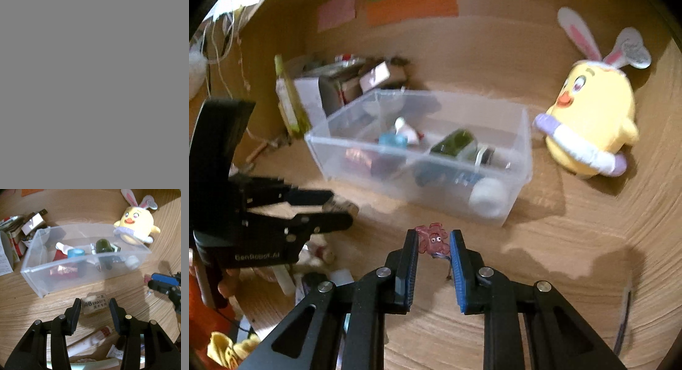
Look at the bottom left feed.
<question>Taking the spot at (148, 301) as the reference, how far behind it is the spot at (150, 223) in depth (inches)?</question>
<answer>1.8 inches</answer>
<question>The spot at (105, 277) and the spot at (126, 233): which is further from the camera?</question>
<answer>the spot at (126, 233)</answer>
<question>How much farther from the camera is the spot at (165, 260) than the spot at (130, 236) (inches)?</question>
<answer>1.8 inches</answer>
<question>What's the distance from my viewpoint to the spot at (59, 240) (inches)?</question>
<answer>8.8 inches</answer>
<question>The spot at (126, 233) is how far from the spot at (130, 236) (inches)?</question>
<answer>1.1 inches</answer>
